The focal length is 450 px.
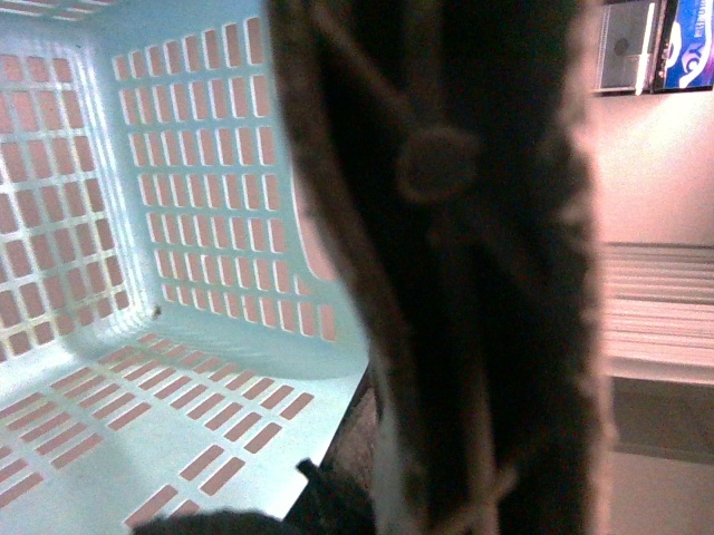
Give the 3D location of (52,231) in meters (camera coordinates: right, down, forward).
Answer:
(-0.192, -0.027, 0.280)

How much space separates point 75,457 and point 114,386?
0.06 metres

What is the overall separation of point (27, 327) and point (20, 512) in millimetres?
117

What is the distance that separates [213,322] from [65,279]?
0.325 feet

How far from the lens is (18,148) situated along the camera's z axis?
0.26 m

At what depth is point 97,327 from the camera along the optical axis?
0.31 meters

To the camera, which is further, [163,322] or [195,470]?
[163,322]

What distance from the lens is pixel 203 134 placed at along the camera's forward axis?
277mm

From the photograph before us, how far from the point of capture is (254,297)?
302 millimetres

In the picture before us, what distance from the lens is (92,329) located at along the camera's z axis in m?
0.31

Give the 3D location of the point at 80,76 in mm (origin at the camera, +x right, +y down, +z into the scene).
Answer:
(-174, -124, 278)

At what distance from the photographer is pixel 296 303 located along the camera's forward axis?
28.9 centimetres

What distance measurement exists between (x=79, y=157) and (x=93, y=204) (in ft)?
0.10

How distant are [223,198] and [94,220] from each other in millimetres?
95

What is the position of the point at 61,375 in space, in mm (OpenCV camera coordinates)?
(-193, 67, 289)

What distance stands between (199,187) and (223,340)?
106 millimetres

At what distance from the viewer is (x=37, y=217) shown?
27.1 cm

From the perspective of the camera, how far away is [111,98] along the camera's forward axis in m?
0.29

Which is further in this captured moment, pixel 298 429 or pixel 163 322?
pixel 163 322

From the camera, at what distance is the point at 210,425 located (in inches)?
9.70
